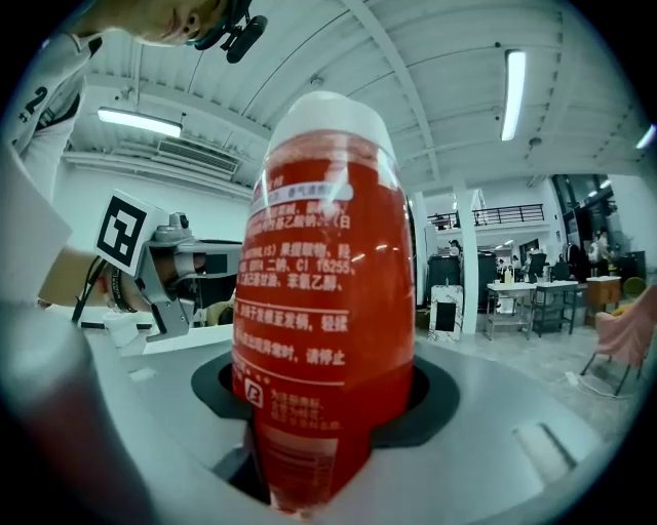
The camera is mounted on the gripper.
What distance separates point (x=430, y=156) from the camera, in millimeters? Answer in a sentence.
Along the camera's viewing axis, point (x=430, y=156) is 1750 millimeters out.
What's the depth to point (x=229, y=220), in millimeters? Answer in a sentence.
Point (x=229, y=220) sits 2659 millimeters from the camera.
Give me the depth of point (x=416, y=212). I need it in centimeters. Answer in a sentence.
The estimated depth of point (x=416, y=212) from the camera is 295.5 centimeters.
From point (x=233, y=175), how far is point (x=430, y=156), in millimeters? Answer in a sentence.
Point (x=430, y=156) lies at a distance from point (x=233, y=175) of about 3232 millimeters.
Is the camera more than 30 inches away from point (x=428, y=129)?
Yes
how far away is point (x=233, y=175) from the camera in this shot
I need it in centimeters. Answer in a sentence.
The camera is separated from point (x=233, y=175) by 233.5 centimeters.
